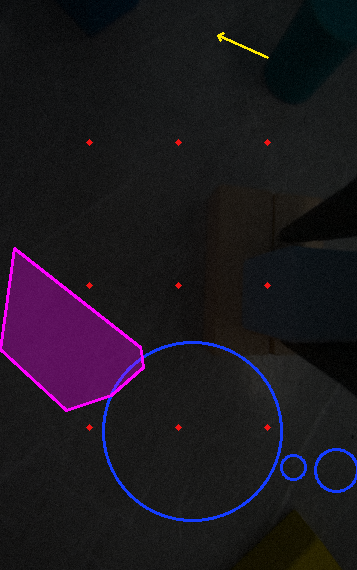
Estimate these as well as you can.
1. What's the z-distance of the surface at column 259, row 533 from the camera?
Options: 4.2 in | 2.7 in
4.2 in
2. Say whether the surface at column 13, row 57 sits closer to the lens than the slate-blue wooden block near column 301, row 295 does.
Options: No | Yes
No
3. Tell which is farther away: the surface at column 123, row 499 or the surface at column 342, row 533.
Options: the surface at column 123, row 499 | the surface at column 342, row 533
the surface at column 342, row 533
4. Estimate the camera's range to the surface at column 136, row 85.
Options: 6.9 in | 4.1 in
4.1 in
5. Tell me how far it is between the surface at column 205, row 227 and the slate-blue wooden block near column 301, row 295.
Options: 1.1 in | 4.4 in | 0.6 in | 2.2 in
2.2 in
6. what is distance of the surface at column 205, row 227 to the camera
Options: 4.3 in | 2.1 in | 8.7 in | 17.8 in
4.3 in
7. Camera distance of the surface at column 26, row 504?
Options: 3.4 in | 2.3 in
3.4 in
